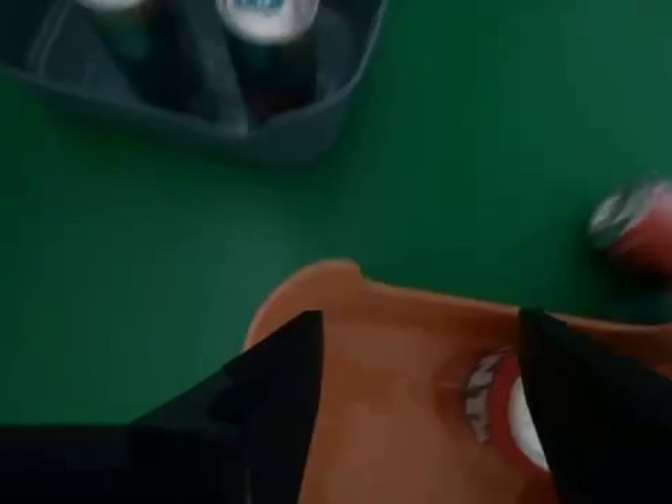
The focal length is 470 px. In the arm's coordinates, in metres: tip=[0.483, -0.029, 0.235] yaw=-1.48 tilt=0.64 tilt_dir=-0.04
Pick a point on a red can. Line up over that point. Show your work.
Red can: pixel (661, 232)
Spot straight below the gripper: (349, 365)
Offset right in the image ≈ 0.213 m
Offset up in the image ≈ 0.088 m
Image right, in the arm's axes = (cos(yaw), sin(yaw)) = (cos(-1.48), sin(-1.48)) = (0.091, -0.996)
Image up, in the arm's axes = (-sin(yaw), cos(yaw)) = (0.996, 0.091)
Move = offset right × image right + offset up × image up = 0.213 × (0.091, -0.996) + 0.088 × (0.996, 0.091) = (0.107, -0.204) m
New position = tip + move = (0.483, -0.029) + (0.107, -0.204) = (0.590, -0.233) m
Distance to move = √(0.107² + (-0.204)²) = 0.230 m
Already lined up (within 0.02 m)? 0.230 ≥ 0.02, so no
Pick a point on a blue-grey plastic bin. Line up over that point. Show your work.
Blue-grey plastic bin: pixel (24, 29)
Spot straight below the gripper: (349, 365)
Offset right in the image ≈ -0.246 m
Offset up in the image ≈ 0.237 m
Image right, in the arm's axes = (cos(yaw), sin(yaw)) = (cos(-1.48), sin(-1.48)) = (0.091, -0.996)
Image up, in the arm's axes = (-sin(yaw), cos(yaw)) = (0.996, 0.091)
Move = offset right × image right + offset up × image up = -0.246 × (0.091, -0.996) + 0.237 × (0.996, 0.091) = (0.214, 0.267) m
New position = tip + move = (0.483, -0.029) + (0.214, 0.267) = (0.697, 0.238) m
Distance to move = √(0.214² + 0.267²) = 0.342 m
Already lined up (within 0.02 m)? 0.342 ≥ 0.02, so no
